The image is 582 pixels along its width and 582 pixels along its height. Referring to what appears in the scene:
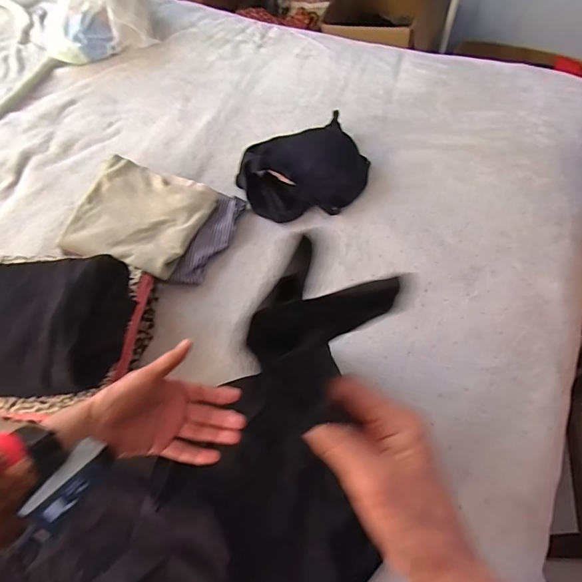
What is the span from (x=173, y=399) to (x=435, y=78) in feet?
2.487

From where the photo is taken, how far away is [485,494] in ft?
1.488

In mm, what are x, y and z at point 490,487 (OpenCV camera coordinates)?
(225, 222, 457)

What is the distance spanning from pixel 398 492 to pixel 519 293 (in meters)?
0.453

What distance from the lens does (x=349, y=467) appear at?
0.233m

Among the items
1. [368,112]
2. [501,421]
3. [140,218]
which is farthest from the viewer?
[368,112]

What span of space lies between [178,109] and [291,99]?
0.729ft

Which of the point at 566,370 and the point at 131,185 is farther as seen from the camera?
the point at 131,185

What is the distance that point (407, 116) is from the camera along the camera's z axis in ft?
2.449

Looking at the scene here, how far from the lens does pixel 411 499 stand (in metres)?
0.218

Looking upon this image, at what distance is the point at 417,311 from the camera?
0.560 m

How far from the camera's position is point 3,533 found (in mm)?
292

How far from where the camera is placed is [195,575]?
1.307 ft

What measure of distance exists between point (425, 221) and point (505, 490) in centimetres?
38.2

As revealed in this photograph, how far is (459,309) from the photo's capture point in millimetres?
557

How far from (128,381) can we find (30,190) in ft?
1.633

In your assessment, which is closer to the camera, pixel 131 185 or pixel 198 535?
pixel 198 535

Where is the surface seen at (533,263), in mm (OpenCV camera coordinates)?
(355, -40, 592)

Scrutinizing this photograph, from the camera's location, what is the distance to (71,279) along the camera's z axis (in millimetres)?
460

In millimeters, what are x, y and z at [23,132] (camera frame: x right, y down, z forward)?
(-496, -294, 749)

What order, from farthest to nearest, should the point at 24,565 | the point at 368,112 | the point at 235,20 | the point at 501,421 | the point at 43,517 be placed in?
the point at 235,20 → the point at 368,112 → the point at 501,421 → the point at 24,565 → the point at 43,517

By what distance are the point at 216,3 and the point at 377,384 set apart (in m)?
1.346

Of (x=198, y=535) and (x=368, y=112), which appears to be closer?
(x=198, y=535)
